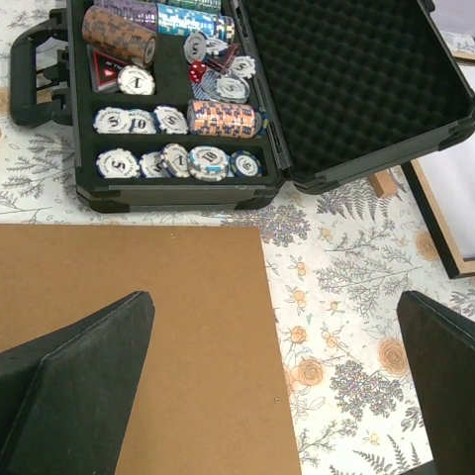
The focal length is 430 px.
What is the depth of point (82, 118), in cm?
41.1
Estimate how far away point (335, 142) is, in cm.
47.2
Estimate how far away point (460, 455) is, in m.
0.099
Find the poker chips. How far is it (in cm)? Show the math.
Pixel: (209, 162)
Endpoints: (190, 163), (228, 163)
Size in pixels = 228 - 190 = 38 px
Actual size: about 3.8 cm
Distance from the camera = focal length * actual size / size in pixels = 430 * 3.8 / 38 = 43.0 cm
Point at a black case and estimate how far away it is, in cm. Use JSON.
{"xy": [347, 80], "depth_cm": 49.2}
